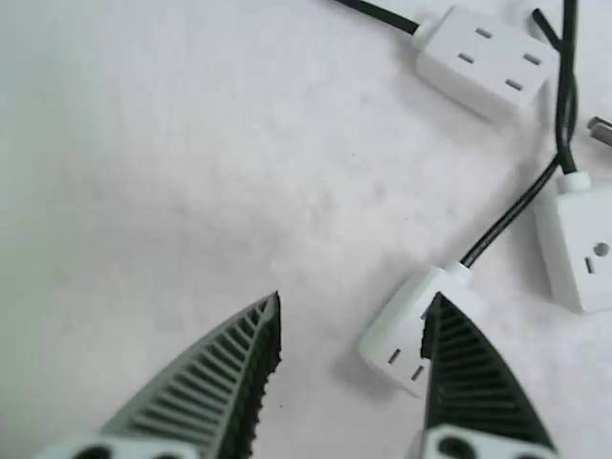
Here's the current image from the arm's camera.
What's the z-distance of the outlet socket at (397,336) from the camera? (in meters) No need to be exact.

0.18

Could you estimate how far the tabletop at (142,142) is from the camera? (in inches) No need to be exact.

8

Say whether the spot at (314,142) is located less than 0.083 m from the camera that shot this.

no

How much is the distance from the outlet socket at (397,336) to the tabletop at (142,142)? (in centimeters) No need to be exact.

14

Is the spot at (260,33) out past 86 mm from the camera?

yes

